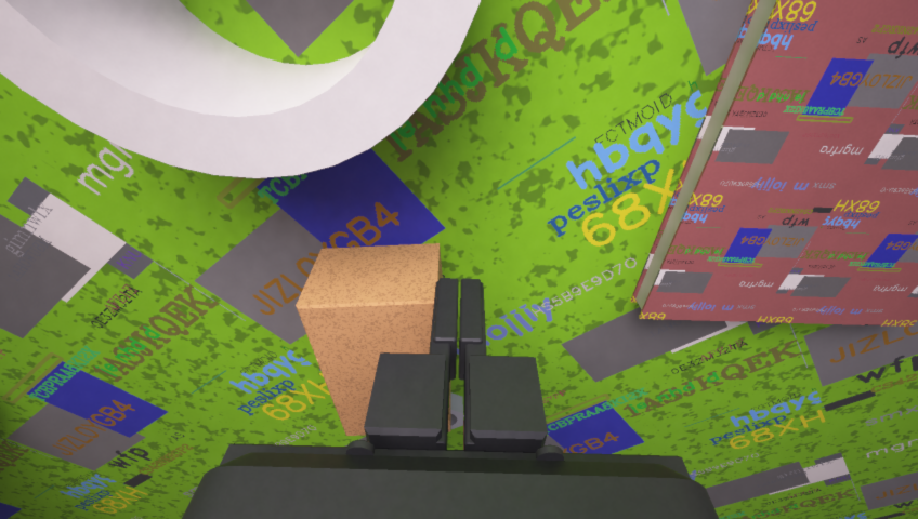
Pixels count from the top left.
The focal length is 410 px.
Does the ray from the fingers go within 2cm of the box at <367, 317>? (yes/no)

no

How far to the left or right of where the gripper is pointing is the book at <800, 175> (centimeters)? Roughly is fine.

11cm to the right

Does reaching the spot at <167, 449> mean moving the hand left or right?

left

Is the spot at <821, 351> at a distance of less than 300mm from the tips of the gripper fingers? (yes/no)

yes

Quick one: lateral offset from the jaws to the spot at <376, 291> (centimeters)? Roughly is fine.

3cm to the left

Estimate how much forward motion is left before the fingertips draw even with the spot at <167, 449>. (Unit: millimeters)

approx. 32mm

